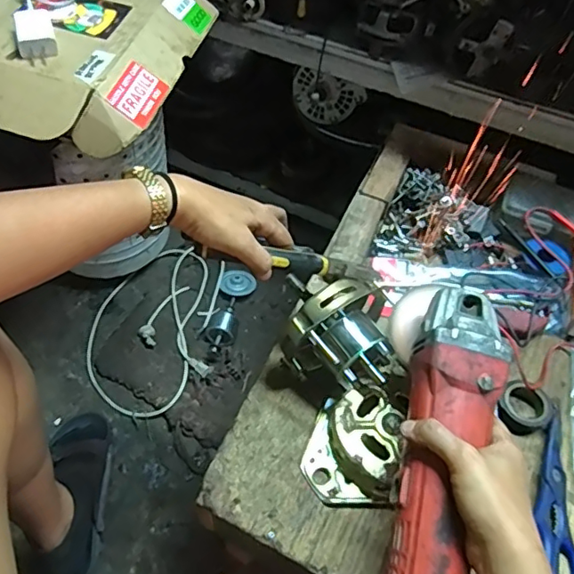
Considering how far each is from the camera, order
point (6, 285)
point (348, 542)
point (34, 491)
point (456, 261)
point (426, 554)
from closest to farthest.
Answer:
point (6, 285) < point (426, 554) < point (348, 542) < point (34, 491) < point (456, 261)

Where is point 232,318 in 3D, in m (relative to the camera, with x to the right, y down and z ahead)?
(-0.101, 0.054, 0.961)

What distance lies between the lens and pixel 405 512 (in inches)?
16.68

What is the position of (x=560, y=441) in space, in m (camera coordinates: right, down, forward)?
(0.268, 0.152, 0.579)

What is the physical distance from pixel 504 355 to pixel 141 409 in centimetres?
61.9

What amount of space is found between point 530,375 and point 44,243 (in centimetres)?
52.8

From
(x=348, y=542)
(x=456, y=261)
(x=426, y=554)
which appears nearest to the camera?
(x=426, y=554)

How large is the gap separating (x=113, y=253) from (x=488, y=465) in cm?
70.8

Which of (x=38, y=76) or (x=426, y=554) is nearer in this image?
(x=426, y=554)

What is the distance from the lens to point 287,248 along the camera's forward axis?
501 millimetres

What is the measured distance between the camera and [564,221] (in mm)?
698

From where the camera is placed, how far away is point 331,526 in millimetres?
522

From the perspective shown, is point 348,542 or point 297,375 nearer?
point 348,542

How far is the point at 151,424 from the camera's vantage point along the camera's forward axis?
2.884 ft

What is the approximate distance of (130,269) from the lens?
98.7 cm

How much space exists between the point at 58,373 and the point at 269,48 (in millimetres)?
651

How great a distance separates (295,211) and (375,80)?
1.195 feet

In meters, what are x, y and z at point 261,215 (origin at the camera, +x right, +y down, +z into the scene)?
(-0.025, -0.064, 0.474)

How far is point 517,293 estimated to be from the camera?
0.668 metres

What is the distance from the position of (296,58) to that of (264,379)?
0.536 metres

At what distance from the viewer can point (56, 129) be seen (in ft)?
1.792

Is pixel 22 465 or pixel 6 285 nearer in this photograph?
pixel 6 285

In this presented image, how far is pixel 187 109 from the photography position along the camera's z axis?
0.958 metres
